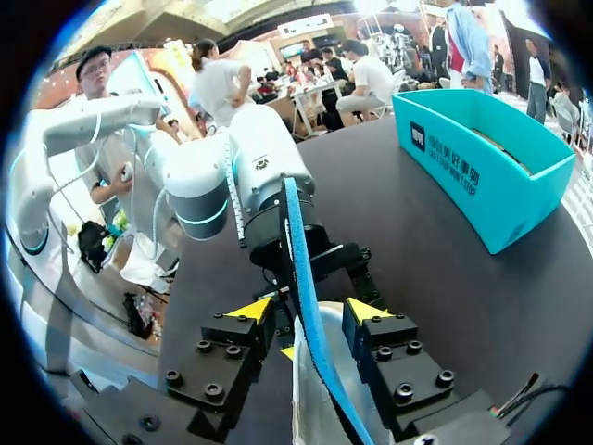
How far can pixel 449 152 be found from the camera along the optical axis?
237 mm

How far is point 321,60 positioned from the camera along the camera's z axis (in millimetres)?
2544

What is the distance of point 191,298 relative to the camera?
33.9 cm

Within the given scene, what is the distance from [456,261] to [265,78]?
6.055 m

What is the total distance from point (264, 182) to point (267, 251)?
8.3 cm

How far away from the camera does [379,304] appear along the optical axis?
17.0 cm

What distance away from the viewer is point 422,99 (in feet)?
1.135

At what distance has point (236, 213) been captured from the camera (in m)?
0.237

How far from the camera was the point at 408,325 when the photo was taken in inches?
2.84

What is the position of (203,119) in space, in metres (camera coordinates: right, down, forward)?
(-2.369, -2.419, 3.366)

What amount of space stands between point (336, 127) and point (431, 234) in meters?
2.273

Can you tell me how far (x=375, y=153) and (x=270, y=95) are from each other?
2.335 m

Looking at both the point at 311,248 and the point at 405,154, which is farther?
the point at 405,154

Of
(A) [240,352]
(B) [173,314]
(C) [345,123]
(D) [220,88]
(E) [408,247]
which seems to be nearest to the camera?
(A) [240,352]

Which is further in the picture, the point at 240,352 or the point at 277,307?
the point at 277,307

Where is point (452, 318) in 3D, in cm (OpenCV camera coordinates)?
(17.5, 11.1, 17.3)

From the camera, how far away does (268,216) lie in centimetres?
17.9

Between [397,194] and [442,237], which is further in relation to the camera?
[397,194]

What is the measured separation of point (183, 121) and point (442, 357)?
15.884ft

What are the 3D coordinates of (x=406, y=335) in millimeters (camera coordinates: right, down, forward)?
(43, 48, 70)

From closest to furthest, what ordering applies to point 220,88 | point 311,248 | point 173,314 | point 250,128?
point 311,248, point 250,128, point 173,314, point 220,88

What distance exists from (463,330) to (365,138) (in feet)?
1.746

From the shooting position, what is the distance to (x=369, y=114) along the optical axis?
2083 millimetres
